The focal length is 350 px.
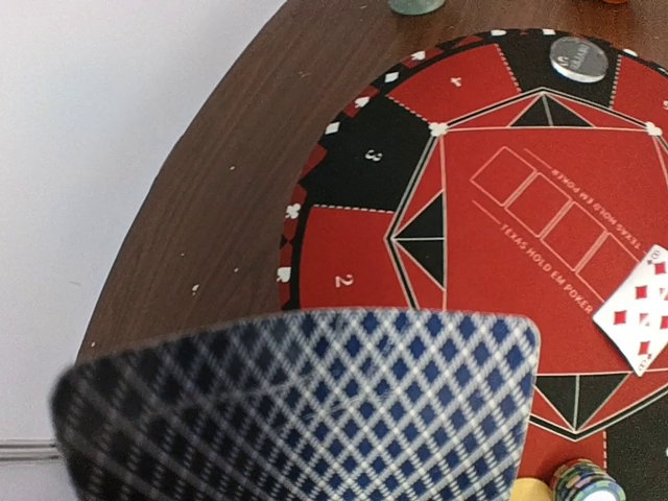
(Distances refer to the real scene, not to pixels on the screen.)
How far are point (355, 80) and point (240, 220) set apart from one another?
7.60 inches

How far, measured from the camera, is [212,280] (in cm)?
33.5

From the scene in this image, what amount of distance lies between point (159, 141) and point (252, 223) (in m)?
0.221

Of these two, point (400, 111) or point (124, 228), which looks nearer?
point (400, 111)

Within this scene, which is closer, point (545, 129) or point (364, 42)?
point (545, 129)

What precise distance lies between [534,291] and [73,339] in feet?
1.854

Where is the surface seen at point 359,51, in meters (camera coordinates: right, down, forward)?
(0.018, -0.243, 0.359)

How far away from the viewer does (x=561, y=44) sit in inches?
10.32

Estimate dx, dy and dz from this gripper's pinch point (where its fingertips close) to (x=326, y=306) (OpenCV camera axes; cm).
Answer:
(-1.5, -1.5, 18.8)

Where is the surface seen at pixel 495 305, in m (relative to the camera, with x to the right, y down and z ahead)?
(0.108, 0.032, 0.235)

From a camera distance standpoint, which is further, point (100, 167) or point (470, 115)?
point (100, 167)

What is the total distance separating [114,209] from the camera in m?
0.400

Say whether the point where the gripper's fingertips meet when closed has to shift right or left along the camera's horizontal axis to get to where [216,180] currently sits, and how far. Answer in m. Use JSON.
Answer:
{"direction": "left", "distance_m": 0.147}

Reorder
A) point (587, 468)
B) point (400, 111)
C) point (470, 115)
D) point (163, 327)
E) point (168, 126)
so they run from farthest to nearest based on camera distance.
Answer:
1. point (168, 126)
2. point (163, 327)
3. point (400, 111)
4. point (470, 115)
5. point (587, 468)

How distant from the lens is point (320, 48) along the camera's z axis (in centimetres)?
38.5

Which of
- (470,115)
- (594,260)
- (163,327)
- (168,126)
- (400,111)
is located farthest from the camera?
(168,126)

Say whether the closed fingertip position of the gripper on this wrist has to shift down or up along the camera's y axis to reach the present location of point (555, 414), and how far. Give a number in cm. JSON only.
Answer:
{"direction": "down", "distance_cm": 5.4}

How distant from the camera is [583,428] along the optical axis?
0.186 m

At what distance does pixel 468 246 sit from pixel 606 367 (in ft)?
0.459

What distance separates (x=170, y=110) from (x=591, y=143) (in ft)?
1.611

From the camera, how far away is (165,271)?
36.6cm

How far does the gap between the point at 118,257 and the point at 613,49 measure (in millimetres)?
651

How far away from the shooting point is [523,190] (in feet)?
0.818

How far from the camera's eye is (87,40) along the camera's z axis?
0.274 meters

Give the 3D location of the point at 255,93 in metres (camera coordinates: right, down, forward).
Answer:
(-0.113, -0.211, 0.401)

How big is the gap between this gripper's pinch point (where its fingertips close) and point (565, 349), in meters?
0.191

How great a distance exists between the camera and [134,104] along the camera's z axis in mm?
365
